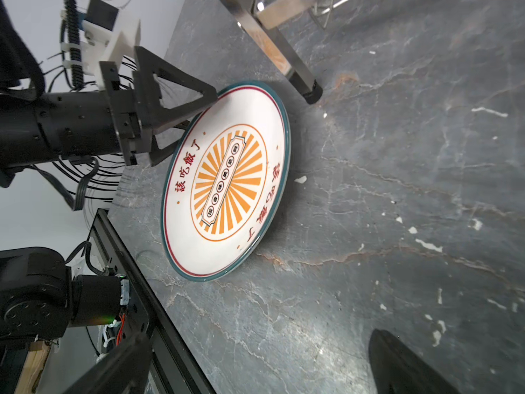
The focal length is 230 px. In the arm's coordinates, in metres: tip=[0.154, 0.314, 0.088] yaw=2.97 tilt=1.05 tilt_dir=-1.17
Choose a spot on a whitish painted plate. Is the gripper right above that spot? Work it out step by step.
Whitish painted plate: at (230, 162)
Going straight down, the gripper lands at: (342, 326)
Offset right in the image ~ -0.105 m
Offset up in the image ~ 0.148 m
Image right, in the arm's axes = (cos(yaw), sin(yaw)) = (cos(2.97), sin(2.97)) = (-0.985, 0.171)
Image up, in the arm's axes = (-sin(yaw), cos(yaw)) = (-0.171, -0.985)
Move = offset right * image right + offset up * image up = -0.105 * (-0.985, 0.171) + 0.148 * (-0.171, -0.985) = (0.078, -0.164) m
Target = tip + move = (0.154, 0.314) + (0.078, -0.164) = (0.232, 0.150) m
Length of the move = sqrt(0.078**2 + (-0.164)**2) = 0.182 m
Lined up (within 0.02 m)? 0.182 >= 0.02, so no
